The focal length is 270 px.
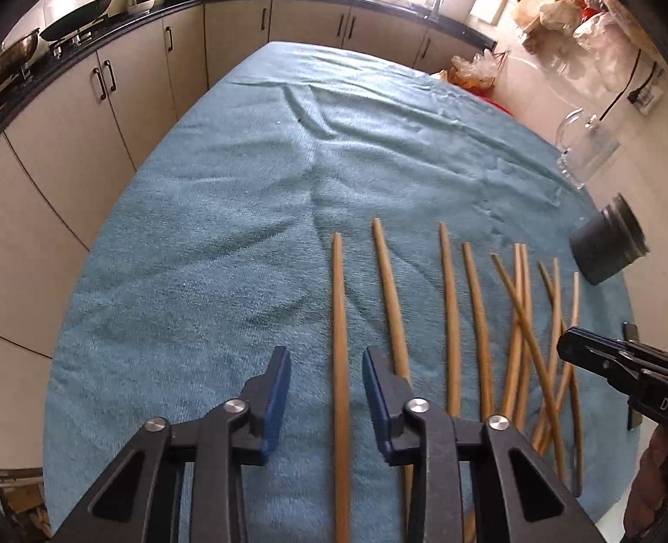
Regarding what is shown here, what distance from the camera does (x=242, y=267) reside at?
0.482 feet

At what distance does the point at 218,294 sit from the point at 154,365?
0.05 m

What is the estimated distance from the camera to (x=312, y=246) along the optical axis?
0.16m

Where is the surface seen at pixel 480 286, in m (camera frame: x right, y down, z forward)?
(0.108, 0.010, 0.177)

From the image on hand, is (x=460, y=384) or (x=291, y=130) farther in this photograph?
(x=291, y=130)

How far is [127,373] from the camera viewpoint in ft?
0.34

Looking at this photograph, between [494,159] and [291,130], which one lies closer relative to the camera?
[291,130]

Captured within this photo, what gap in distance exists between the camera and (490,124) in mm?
339

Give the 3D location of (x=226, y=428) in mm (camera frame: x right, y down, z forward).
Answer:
(-31, 45, 65)

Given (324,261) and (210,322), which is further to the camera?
(324,261)

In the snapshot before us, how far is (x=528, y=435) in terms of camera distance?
12.9 centimetres

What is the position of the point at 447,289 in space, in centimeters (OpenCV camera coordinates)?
(7.5, 1.1, 16.7)

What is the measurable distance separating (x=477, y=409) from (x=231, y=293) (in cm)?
16.2

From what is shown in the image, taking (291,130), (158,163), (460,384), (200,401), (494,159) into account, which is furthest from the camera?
(494,159)

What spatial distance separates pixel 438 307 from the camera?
0.529 feet

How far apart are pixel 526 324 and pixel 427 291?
0.08 m

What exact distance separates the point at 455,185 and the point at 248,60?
0.33m

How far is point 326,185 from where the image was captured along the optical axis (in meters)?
0.19

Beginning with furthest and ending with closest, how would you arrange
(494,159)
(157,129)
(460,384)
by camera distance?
(157,129) → (494,159) → (460,384)

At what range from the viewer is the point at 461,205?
0.700 feet

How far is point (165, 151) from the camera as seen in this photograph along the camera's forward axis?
0.18 meters

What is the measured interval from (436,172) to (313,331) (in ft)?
0.61

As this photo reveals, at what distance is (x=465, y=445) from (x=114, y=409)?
160 millimetres
